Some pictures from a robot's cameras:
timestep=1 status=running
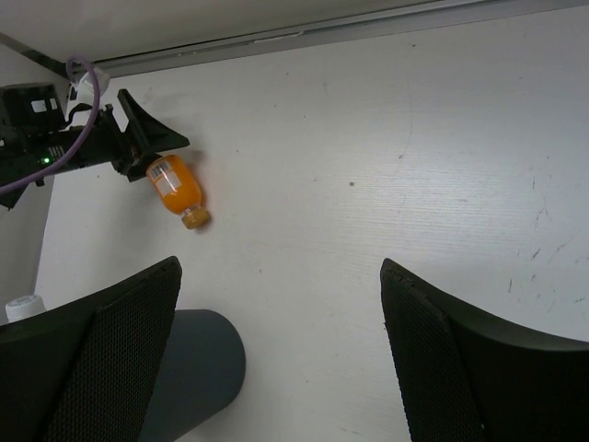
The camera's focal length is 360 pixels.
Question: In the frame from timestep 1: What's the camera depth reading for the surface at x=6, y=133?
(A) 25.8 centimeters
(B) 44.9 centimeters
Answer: B

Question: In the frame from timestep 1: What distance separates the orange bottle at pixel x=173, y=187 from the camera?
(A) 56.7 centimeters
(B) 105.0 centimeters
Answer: A

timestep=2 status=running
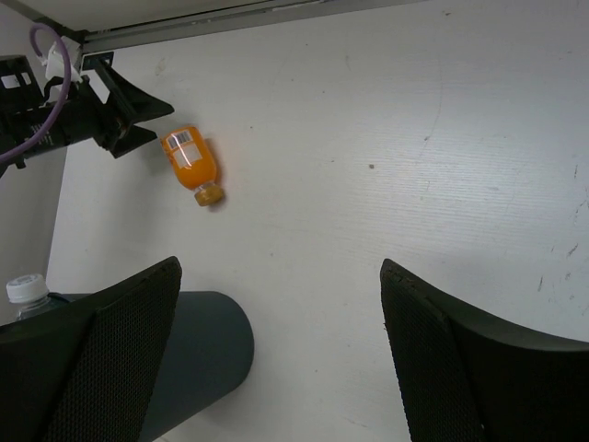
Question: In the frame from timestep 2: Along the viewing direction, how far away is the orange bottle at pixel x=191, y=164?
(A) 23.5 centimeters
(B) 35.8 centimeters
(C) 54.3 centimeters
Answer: C

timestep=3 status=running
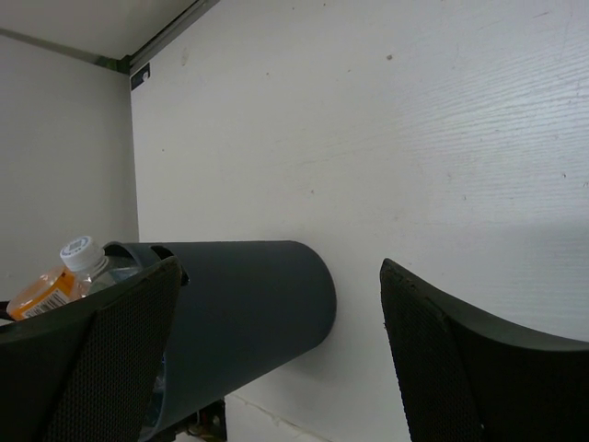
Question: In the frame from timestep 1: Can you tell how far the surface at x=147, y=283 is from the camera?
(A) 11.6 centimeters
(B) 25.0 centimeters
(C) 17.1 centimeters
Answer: A

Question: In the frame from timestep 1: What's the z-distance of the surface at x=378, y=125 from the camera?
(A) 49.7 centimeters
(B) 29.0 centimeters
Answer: A

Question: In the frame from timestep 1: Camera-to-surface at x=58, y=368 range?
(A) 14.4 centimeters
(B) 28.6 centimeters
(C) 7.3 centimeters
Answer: C

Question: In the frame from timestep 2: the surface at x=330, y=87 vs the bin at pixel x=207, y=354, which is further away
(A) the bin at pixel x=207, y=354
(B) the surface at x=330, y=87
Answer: B

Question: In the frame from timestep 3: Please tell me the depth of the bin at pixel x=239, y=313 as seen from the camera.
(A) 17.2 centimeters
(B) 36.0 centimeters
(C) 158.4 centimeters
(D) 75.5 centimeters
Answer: B

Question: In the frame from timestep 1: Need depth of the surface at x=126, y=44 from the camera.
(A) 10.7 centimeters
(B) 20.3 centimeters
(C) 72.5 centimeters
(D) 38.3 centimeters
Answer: C

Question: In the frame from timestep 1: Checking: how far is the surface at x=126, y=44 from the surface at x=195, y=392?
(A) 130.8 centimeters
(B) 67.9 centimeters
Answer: B

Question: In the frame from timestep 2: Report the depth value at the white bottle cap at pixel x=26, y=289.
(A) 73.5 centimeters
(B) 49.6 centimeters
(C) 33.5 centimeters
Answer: C

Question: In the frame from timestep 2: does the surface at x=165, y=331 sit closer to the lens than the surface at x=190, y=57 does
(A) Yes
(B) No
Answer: A

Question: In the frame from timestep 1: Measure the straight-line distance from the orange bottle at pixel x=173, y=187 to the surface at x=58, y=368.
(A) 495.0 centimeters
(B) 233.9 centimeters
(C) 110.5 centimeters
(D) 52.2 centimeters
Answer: D

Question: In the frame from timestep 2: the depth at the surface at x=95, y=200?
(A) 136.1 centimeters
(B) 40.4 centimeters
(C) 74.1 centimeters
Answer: C

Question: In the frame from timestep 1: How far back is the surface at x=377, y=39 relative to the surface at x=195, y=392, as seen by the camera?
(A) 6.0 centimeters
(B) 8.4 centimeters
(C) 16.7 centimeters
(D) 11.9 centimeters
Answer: B

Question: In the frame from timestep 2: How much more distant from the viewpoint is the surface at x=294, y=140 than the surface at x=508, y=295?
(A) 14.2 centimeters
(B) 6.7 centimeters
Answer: A

